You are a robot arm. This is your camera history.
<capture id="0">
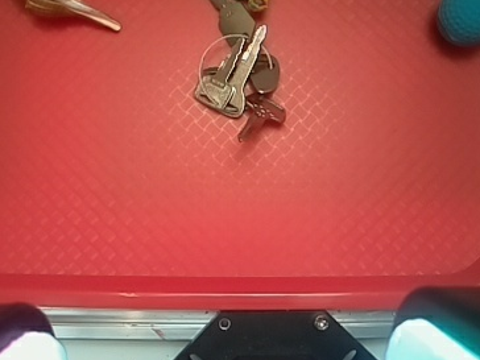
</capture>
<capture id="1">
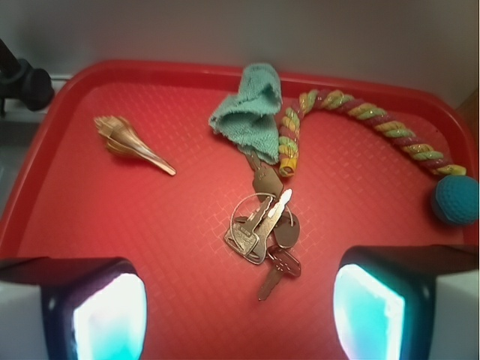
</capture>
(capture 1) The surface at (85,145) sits 9.2in from the camera.
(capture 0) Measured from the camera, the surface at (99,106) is 11.4in away.
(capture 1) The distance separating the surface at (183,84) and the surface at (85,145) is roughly 4.5in.
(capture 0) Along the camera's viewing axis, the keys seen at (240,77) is 11.2in out.
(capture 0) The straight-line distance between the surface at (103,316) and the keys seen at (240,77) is 7.2in.
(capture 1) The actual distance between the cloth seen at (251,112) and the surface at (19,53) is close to 11.0in.
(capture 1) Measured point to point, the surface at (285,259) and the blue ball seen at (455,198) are 5.4in apart.
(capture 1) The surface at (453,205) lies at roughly 6.8in from the camera.
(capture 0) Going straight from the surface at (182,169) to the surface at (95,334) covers 4.9in.
